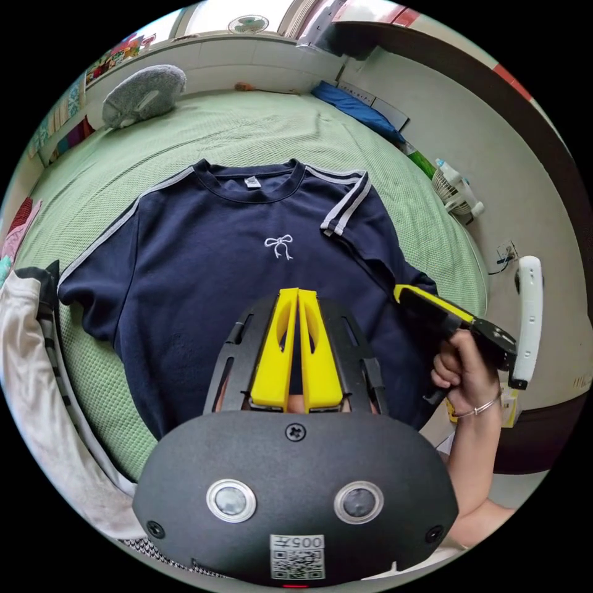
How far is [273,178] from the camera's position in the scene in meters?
0.275

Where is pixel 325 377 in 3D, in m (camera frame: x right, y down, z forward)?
(0.011, 0.033, 0.071)

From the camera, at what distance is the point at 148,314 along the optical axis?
167mm

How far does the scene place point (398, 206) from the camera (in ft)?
1.200

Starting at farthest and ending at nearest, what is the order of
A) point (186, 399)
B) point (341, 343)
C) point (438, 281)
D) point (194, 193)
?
point (438, 281) → point (194, 193) → point (186, 399) → point (341, 343)

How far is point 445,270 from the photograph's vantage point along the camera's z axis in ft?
1.192

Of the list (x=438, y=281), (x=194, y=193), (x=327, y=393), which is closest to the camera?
(x=327, y=393)

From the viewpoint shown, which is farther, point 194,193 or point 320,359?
point 194,193

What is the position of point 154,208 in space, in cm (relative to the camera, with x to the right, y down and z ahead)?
(-21.8, -13.9, 18.4)

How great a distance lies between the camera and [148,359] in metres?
0.155

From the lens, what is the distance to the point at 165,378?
157 mm

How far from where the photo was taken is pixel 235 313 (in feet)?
0.658

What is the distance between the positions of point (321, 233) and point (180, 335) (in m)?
0.244

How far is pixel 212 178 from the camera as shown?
0.222m

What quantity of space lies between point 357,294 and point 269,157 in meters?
0.343

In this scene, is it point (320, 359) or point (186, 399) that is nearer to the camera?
point (320, 359)

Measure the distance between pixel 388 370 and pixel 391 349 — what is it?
0.032 metres

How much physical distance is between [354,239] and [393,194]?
0.939 ft

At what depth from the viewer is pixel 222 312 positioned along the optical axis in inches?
7.76

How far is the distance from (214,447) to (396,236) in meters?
0.350

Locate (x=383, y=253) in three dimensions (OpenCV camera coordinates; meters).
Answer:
(0.144, -0.081, 0.270)

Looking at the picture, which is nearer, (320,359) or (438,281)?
(320,359)

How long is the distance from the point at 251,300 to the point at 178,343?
105 mm
